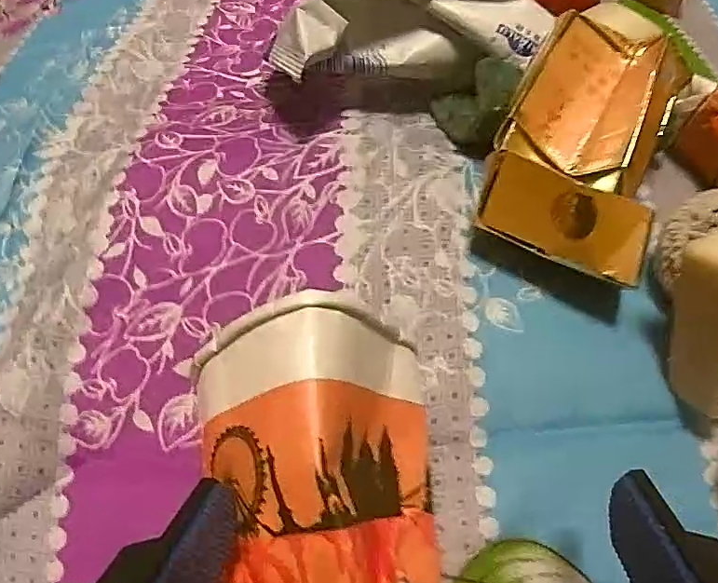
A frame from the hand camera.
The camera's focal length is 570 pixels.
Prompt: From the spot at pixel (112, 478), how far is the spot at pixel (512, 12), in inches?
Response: Approximately 7.9 in

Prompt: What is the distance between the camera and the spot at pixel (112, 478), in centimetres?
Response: Approximately 13.2 cm

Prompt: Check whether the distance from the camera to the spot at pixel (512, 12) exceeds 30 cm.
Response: No

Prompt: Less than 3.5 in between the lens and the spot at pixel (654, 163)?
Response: No

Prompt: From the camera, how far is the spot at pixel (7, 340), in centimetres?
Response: Approximately 15.0 cm

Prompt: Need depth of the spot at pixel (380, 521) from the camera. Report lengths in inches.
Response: Approximately 4.3 in

